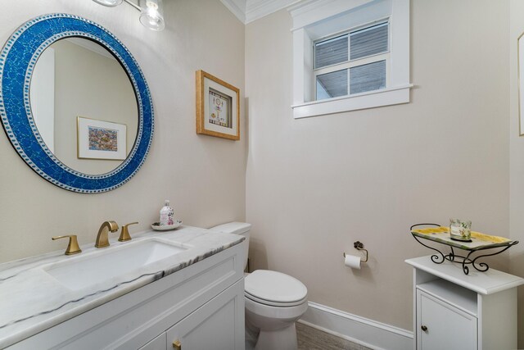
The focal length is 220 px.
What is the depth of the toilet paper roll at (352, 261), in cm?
155.5
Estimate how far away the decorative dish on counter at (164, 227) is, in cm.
124.6
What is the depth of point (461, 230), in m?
1.108
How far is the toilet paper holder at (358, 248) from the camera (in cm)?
159.2
